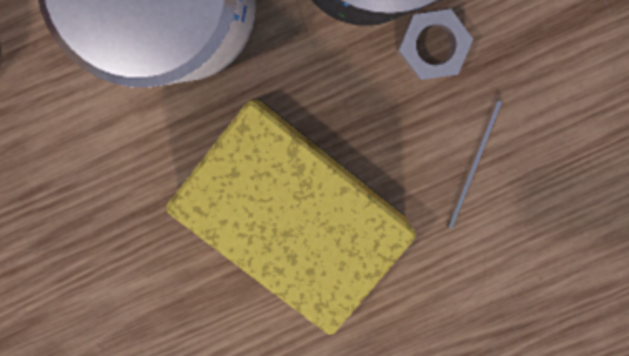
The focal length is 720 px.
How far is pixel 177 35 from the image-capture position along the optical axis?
26.5 centimetres

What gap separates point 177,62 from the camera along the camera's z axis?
0.875 feet

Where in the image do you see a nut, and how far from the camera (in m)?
(453, 34), 0.360 m

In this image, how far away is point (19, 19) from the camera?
1.215 ft

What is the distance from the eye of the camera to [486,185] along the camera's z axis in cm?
38.8

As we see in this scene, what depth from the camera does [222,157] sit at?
0.34 m

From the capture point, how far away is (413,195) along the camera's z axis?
0.39 metres

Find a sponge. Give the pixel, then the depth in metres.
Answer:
[292,217], 0.349 metres

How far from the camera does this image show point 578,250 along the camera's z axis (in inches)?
15.54
